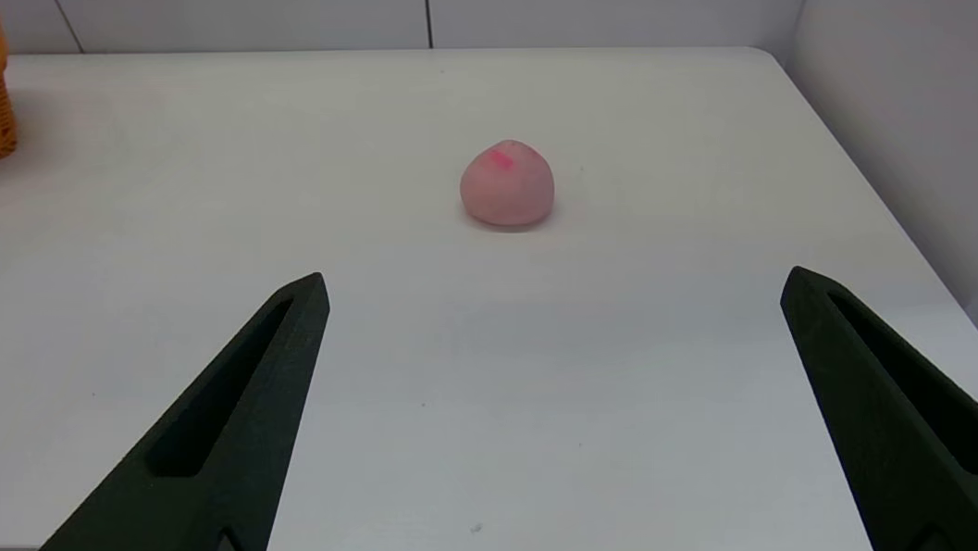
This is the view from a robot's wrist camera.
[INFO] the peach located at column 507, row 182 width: 6 centimetres
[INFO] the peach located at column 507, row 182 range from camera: 39 centimetres
